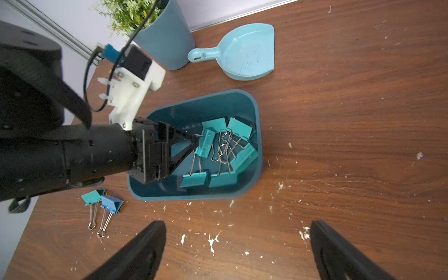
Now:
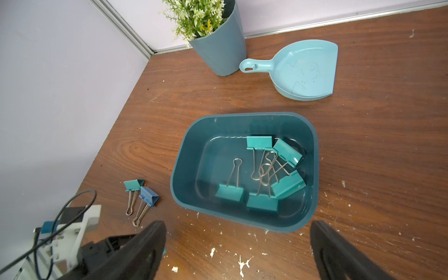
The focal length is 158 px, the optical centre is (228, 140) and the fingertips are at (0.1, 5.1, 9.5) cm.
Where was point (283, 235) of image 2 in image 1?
[245, 203]
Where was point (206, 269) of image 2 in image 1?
[178, 257]
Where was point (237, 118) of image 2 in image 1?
[188, 104]
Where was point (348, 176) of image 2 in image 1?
[292, 138]
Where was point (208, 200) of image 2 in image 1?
[174, 191]
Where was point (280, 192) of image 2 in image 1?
[237, 166]
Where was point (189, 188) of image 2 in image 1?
[154, 184]
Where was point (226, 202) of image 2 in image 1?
[191, 188]
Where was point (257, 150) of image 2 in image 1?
[214, 134]
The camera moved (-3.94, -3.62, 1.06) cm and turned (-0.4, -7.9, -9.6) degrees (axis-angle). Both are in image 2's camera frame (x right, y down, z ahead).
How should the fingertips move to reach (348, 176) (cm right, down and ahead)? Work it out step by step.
Same point in image 1: (292, 138)
Lens distortion: small
Without the rotation = (292, 138) rotated by (0.4, 7.9, 9.6) degrees = (318, 150)
Parallax in x = 318 - 348 = -30 px
Pixels from centre = 318 - 228 = 90 px
Depth = (focal length * move right - pixels from centre * move ahead) / parallax = (158 * (-3.94) - 90 * 1.06) / (-30) = (-622.52 - 95.4) / (-30) = -717.92 / (-30) = 23.9 cm
Right of the camera ~ 18.2 cm
Down from the camera ~ 5.1 cm
Offset = (right, down, depth) - fingertips = (18.2, 5.1, 23.9) - (0.1, 5.1, 9.5) = (18.1, 0.0, 14.4) cm
Between the fingers? no
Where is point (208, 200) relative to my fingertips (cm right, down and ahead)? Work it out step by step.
Same point in image 1: (174, 191)
Lens distortion: small
Without the rotation = (174, 191) rotated by (0.4, 7.9, 9.6) degrees = (190, 180)
Parallax in y = 180 - 200 = -20 px
Pixels from centre = 180 - 140 = 40 px
Depth = (focal length * move down - pixels from centre * move ahead) / parallax = (158 * (-3.62) - 40 * 1.06) / (-20) = (-571.96 - 42.4) / (-20) = -614.36 / (-20) = 30.7 cm
Right of the camera ~ -3.8 cm
Down from the camera ~ 10.9 cm
Offset = (right, down, depth) - fingertips = (-3.8, 10.9, 30.7) - (0.1, 5.1, 9.5) = (-3.9, 5.8, 21.2) cm
Between the fingers? no
